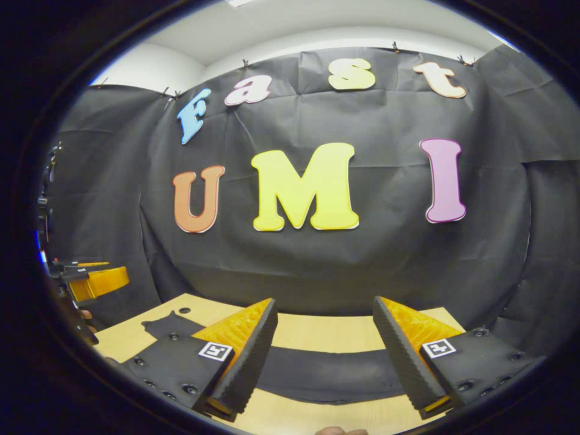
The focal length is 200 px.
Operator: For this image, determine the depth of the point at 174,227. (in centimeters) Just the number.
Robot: 70.6
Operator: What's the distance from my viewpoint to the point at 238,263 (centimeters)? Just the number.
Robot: 67.4
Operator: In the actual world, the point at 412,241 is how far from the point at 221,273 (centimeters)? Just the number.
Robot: 69.3
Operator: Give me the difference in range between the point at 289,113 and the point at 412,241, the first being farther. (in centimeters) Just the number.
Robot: 13.4
